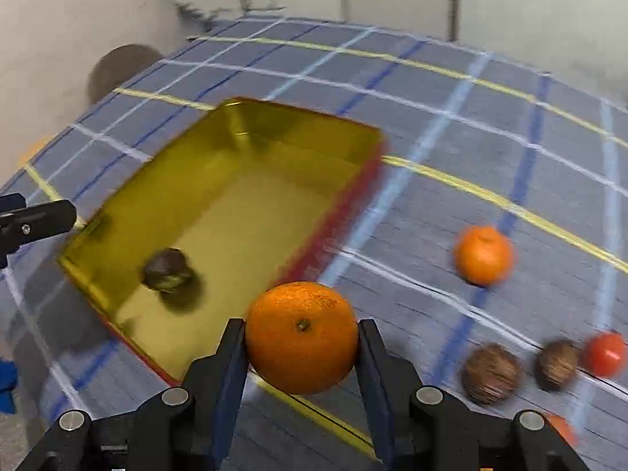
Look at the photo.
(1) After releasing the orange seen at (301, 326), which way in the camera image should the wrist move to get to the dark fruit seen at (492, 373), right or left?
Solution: right
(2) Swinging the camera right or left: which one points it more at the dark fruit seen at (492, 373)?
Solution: right
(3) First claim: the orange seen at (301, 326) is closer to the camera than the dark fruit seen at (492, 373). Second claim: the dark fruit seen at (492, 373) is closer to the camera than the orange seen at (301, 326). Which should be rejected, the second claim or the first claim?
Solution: the second claim
